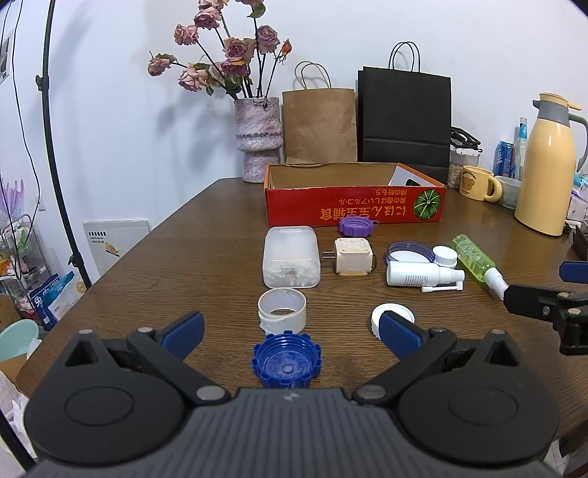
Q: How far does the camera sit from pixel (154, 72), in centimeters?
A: Around 57.9 centimeters.
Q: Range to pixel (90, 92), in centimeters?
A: Its depth is about 75.0 centimeters.
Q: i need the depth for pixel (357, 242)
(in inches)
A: 13.2 inches.
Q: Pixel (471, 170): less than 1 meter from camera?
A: Yes
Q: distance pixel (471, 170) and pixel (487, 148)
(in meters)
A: I get 0.259 meters.
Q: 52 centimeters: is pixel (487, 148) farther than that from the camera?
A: Yes
